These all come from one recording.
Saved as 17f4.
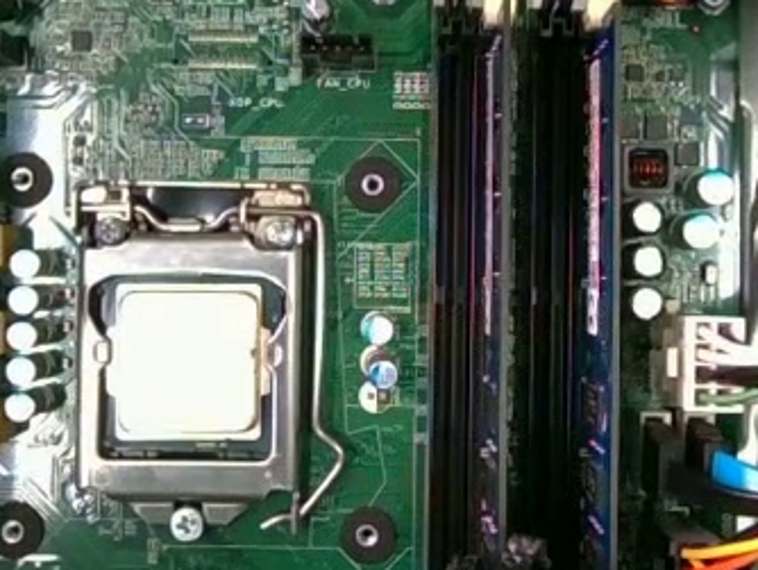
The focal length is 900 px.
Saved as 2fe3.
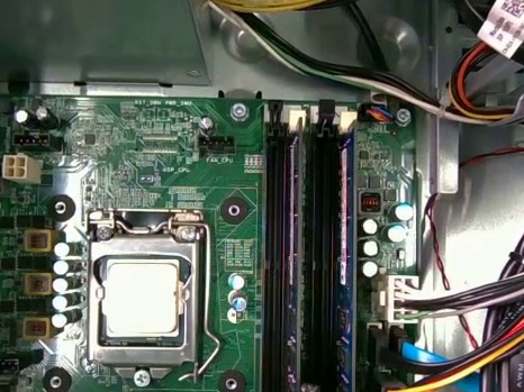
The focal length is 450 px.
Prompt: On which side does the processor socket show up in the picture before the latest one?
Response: Left

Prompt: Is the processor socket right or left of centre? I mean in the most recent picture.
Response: Left

